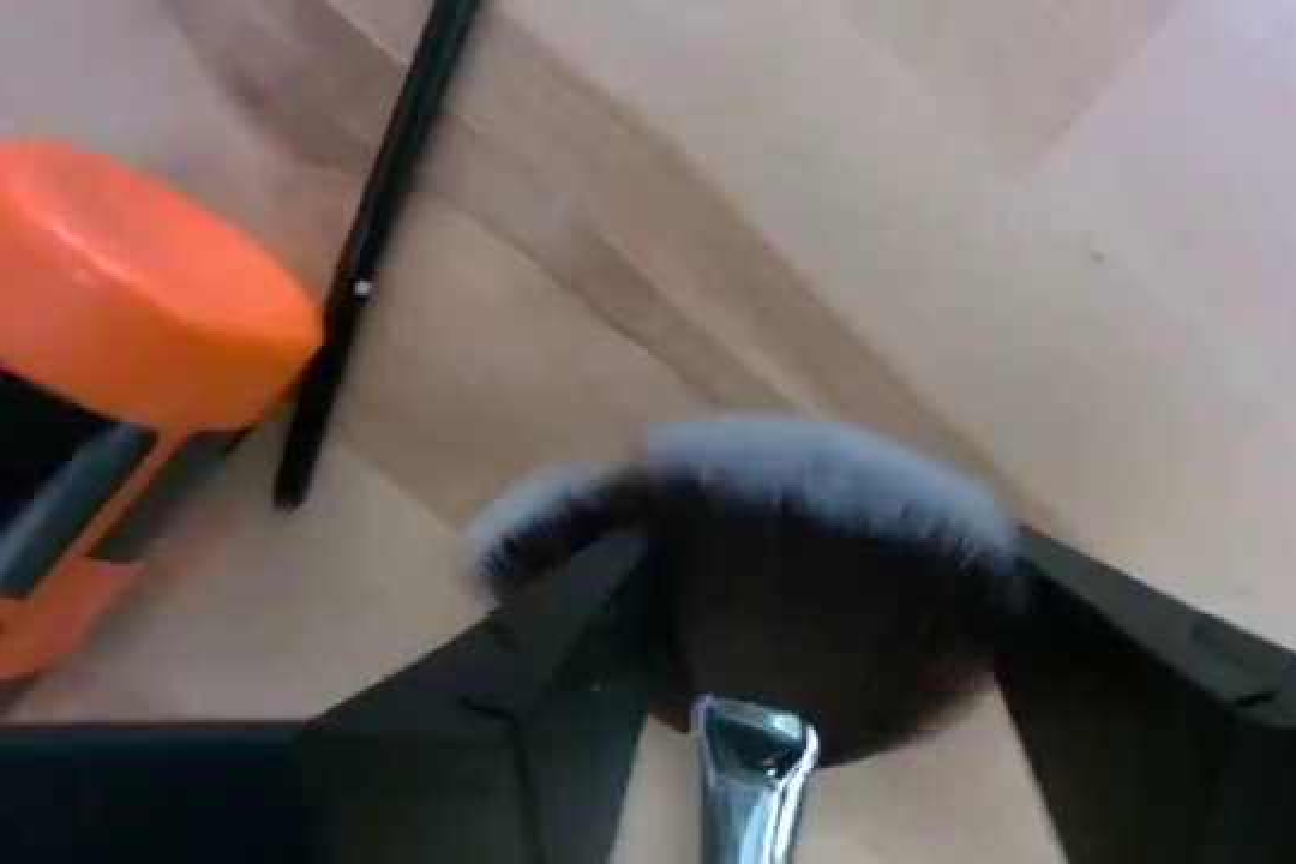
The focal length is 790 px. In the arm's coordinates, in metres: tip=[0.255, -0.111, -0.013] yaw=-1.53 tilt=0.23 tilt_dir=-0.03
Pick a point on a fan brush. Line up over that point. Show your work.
Fan brush: at (800, 567)
Where the gripper would land: (834, 559)
Gap right in the image ≈ -0.006 m
Gap up in the image ≈ 0.004 m
Image right, in the arm's axes = (cos(yaw), sin(yaw)) = (cos(-1.53), sin(-1.53)) = (0.041, -0.999)
Image up, in the arm's axes = (-sin(yaw), cos(yaw)) = (0.999, 0.041)
Move = gap right · image right + gap up · image up = -0.006 · (0.041, -0.999) + 0.004 · (0.999, 0.041) = (0.004, 0.006) m
Target = tip + move = (0.255, -0.111) + (0.004, 0.006) = (0.259, -0.105) m
Distance to move = √(0.004² + 0.006²) = 0.007 m
Lined up to begin with (within 0.02 m)? 0.007 < 0.02, so yes
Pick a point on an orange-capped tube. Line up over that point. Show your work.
Orange-capped tube: at (116, 385)
Where the gripper would land: (834, 559)
Gap right in the image ≈ -0.072 m
Gap up in the image ≈ 0.027 m
Image right, in the arm's axes = (cos(yaw), sin(yaw)) = (cos(-1.53), sin(-1.53)) = (0.041, -0.999)
Image up, in the arm's axes = (-sin(yaw), cos(yaw)) = (0.999, 0.041)
Move = gap right · image right + gap up · image up = -0.072 · (0.041, -0.999) + 0.027 · (0.999, 0.041) = (0.024, 0.073) m
Target = tip + move = (0.255, -0.111) + (0.024, 0.073) = (0.279, -0.038) m
Distance to move = √(0.024² + 0.073²) = 0.077 m
Lined up to begin with (within 0.02 m)? 0.077 ≥ 0.02, so no
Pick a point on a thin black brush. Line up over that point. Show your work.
Thin black brush: at (368, 238)
Where the gripper would land: (834, 559)
Gap right in the image ≈ -0.059 m
Gap up in the image ≈ 0.043 m
Image right, in the arm's axes = (cos(yaw), sin(yaw)) = (cos(-1.53), sin(-1.53)) = (0.041, -0.999)
Image up, in the arm's axes = (-sin(yaw), cos(yaw)) = (0.999, 0.041)
Move = gap right · image right + gap up · image up = -0.059 · (0.041, -0.999) + 0.043 · (0.999, 0.041) = (0.041, 0.061) m
Target = tip + move = (0.255, -0.111) + (0.041, 0.061) = (0.296, -0.050) m
Distance to move = √(0.041² + 0.061²) = 0.073 m
Lined up to begin with (within 0.02 m)? 0.073 ≥ 0.02, so no
